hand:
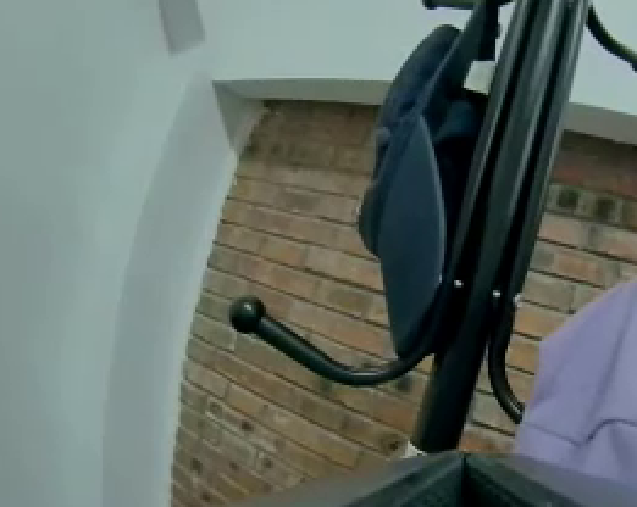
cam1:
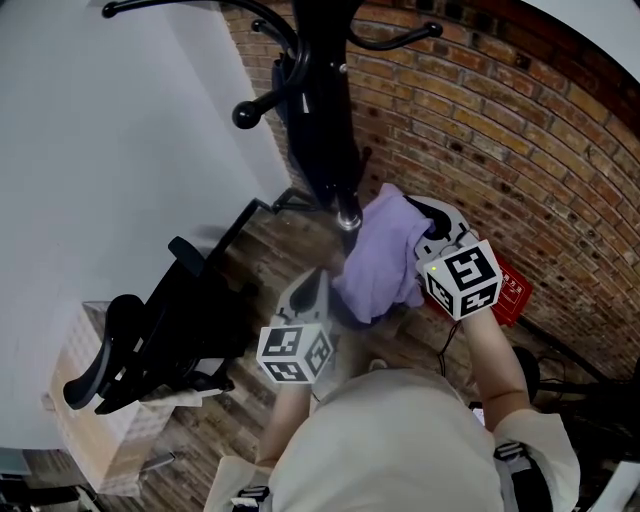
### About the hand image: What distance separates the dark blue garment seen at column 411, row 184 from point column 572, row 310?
19.0 inches.

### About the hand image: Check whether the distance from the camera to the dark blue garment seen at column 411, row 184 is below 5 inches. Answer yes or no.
No.

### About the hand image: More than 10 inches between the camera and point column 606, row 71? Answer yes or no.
Yes.

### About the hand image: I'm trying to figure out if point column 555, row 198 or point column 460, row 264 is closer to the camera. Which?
Point column 460, row 264.

